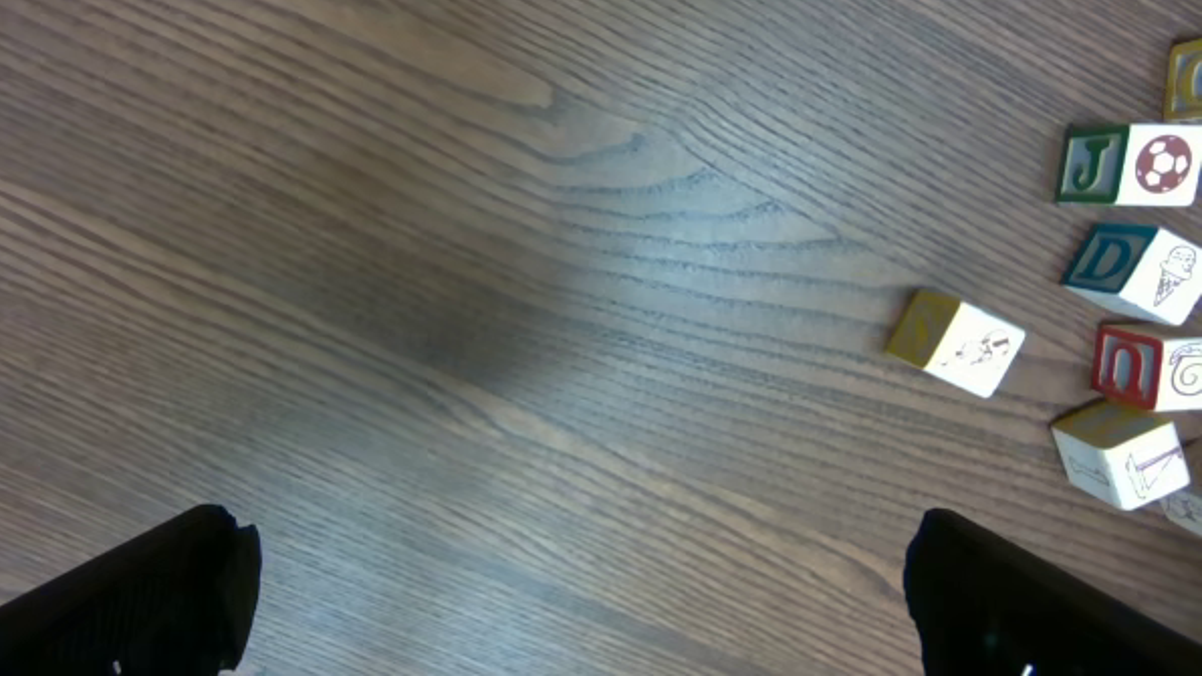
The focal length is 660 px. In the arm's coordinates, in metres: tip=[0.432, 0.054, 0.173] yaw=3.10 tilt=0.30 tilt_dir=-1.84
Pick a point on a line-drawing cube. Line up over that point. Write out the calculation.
Line-drawing cube: pixel (1132, 275)
Where the gripper would land: (527, 324)
Error right in the picture ≈ 0.233 m
Error up in the picture ≈ 0.025 m
Picture right, in the arm's axes = (cos(yaw), sin(yaw)) = (cos(3.10), sin(3.10)) = (-0.999, 0.042)
Picture up, in the arm's axes = (-sin(yaw), cos(yaw)) = (-0.042, -0.999)
Move = error right · picture right + error up · picture up = 0.233 · (-0.999, 0.042) + 0.025 · (-0.042, -0.999) = (-0.234, -0.015) m
Goal = tip + move = (0.432, 0.054) + (-0.234, -0.015) = (0.198, 0.039) m
Distance to move = √((-0.234)² + (-0.015)²) = 0.234 m
Lined up to begin with (within 0.02 m)? 0.234 ≥ 0.02, so no
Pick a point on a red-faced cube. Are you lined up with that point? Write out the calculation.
Red-faced cube: pixel (1146, 360)
Where the gripper would land: (527, 324)
Error right in the picture ≈ 0.252 m
Error up in the picture ≈ -0.011 m
Picture right, in the arm's axes = (cos(yaw), sin(yaw)) = (cos(3.10), sin(3.10)) = (-0.999, 0.042)
Picture up, in the arm's axes = (-sin(yaw), cos(yaw)) = (-0.042, -0.999)
Move = error right · picture right + error up · picture up = 0.252 · (-0.999, 0.042) + (-0.011) · (-0.042, -0.999) = (-0.251, 0.022) m
Goal = tip + move = (0.432, 0.054) + (-0.251, 0.022) = (0.181, 0.076) m
Distance to move = √((-0.251)² + 0.022²) = 0.252 m
Lined up (within 0.02 m)? 0.252 ≥ 0.02, so no
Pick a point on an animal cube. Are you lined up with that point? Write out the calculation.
Animal cube: pixel (952, 340)
Where the gripper would land: (527, 324)
Error right in the picture ≈ 0.162 m
Error up in the picture ≈ 0.000 m
Picture right, in the arm's axes = (cos(yaw), sin(yaw)) = (cos(3.10), sin(3.10)) = (-0.999, 0.042)
Picture up, in the arm's axes = (-sin(yaw), cos(yaw)) = (-0.042, -0.999)
Move = error right · picture right + error up · picture up = 0.162 · (-0.999, 0.042) + 0.000 · (-0.042, -0.999) = (-0.162, 0.007) m
Goal = tip + move = (0.432, 0.054) + (-0.162, 0.007) = (0.270, 0.061) m
Distance to move = √((-0.162)² + 0.007²) = 0.162 m
Lined up (within 0.02 m)? 0.162 ≥ 0.02, so no
